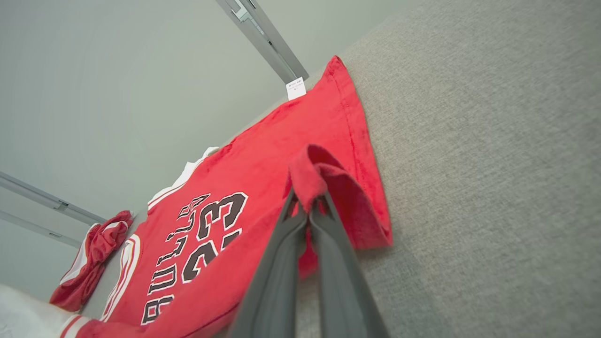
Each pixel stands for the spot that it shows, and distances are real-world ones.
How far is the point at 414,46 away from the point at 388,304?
0.236 meters

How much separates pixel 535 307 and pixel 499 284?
1.4 centimetres

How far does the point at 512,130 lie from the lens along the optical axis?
0.129 m

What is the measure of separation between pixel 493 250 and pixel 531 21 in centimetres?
17.9

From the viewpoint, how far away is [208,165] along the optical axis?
13.89 inches

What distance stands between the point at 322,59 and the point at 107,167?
2.572 ft

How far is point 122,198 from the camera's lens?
859mm

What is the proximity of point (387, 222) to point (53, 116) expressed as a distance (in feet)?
3.018

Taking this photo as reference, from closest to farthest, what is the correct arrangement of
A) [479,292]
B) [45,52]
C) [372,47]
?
[479,292] → [372,47] → [45,52]

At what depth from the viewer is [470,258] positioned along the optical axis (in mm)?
110

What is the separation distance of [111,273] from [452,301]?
0.504 m

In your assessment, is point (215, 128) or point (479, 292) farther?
point (215, 128)

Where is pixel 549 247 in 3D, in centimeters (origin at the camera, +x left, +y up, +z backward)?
(-10.9, -3.4, -9.5)

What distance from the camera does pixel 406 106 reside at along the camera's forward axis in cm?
18.7

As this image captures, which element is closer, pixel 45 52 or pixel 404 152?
pixel 404 152

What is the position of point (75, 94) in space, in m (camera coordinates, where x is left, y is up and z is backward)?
(0.606, 0.200, -0.597)

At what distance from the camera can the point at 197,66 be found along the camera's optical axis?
1.919 feet

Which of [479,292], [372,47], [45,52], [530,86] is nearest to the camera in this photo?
[479,292]

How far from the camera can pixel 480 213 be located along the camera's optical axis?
0.386 feet

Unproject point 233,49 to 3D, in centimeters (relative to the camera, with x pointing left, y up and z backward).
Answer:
(16.6, 30.0, -57.4)

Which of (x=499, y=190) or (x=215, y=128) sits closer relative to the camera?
(x=499, y=190)

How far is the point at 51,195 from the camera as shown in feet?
2.680

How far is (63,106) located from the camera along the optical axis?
0.613 metres
